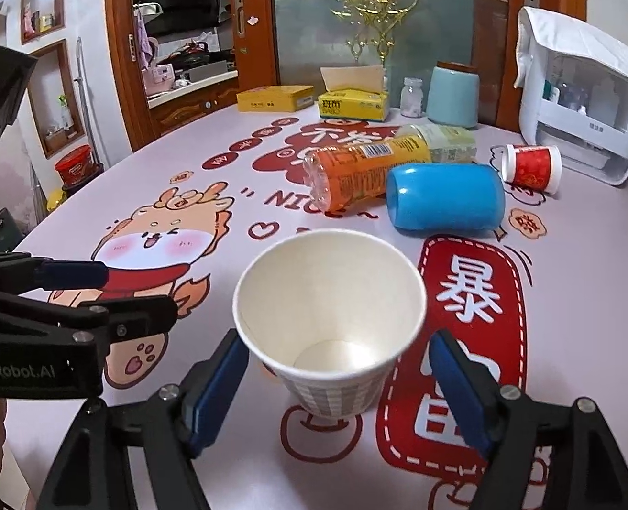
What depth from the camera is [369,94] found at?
0.515 metres

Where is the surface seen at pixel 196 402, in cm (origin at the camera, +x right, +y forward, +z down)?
(-3.6, 7.4, 4.3)

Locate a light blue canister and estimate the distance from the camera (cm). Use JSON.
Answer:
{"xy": [453, 95], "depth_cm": 46.1}

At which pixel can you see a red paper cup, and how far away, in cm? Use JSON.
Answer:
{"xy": [531, 168], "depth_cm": 28.7}

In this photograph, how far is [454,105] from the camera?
0.473m

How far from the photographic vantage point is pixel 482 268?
22.1 cm

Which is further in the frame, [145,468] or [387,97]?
[387,97]

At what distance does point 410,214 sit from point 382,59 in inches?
22.56

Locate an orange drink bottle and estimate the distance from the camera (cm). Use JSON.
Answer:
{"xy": [362, 173], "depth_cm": 26.4}

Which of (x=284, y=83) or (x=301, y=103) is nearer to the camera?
(x=301, y=103)

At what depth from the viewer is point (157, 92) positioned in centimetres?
120.1

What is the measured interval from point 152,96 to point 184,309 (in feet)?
4.900

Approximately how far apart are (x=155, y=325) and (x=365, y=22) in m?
0.762

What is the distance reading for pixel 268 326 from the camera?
0.129 metres

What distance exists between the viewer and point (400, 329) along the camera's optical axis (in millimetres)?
121

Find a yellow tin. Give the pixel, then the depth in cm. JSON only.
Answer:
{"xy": [274, 97], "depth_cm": 62.1}

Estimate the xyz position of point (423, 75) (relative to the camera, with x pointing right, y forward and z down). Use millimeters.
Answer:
(256, 576, -439)

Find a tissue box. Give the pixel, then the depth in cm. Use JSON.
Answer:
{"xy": [354, 105], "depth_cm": 51.8}

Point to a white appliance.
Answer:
[582, 113]

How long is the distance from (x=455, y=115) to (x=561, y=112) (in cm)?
22.0

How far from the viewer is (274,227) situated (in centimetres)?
28.5

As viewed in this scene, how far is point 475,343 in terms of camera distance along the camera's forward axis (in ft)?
0.560

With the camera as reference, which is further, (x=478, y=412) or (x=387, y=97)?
(x=387, y=97)
